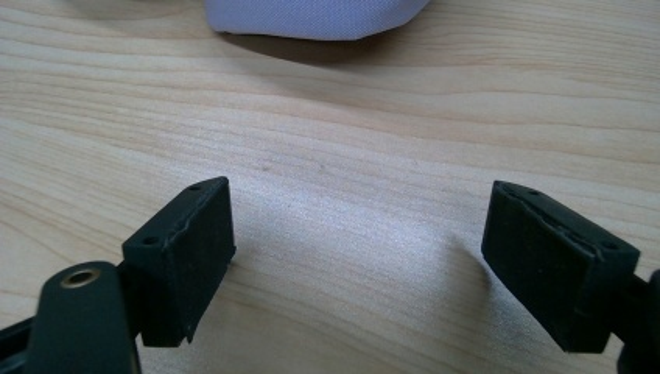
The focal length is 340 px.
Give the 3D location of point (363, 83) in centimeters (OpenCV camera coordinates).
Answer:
(1.4, -4.3, 14.1)

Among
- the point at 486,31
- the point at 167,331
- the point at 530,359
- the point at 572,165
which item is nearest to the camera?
the point at 167,331

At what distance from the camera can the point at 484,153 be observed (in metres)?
0.12

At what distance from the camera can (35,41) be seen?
0.500ft

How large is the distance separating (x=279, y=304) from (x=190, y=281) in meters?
0.04

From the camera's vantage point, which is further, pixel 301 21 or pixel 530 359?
pixel 301 21

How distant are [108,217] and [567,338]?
130 mm

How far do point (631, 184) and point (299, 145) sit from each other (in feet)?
0.39

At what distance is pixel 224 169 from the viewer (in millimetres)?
121

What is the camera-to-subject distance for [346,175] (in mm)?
120

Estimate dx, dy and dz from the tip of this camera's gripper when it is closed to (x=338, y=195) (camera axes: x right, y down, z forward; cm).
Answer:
(-0.6, -0.4, 0.4)

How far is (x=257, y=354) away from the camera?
92mm

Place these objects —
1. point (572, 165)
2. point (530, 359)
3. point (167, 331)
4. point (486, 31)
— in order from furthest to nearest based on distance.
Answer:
point (486, 31)
point (572, 165)
point (530, 359)
point (167, 331)

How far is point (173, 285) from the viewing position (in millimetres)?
64

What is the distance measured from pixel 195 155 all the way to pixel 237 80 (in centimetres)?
3.9

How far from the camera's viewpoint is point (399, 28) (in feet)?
0.52

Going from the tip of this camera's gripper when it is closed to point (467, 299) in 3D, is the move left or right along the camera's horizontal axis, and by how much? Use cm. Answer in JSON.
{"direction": "right", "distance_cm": 3.2}

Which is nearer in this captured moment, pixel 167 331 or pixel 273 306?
pixel 167 331

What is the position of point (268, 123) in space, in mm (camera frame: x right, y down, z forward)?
(-23, -24, 130)

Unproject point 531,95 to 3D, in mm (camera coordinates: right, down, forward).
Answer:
(83, -37, 138)

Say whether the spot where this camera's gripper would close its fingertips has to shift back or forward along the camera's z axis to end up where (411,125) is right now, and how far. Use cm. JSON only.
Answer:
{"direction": "forward", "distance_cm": 1.8}

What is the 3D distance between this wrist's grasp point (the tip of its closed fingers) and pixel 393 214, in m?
0.01

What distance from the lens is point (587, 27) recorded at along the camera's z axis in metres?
0.16

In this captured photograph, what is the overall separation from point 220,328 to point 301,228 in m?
0.04

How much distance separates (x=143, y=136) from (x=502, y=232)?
125 millimetres

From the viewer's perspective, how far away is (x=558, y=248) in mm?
65

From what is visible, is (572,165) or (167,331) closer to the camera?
(167,331)
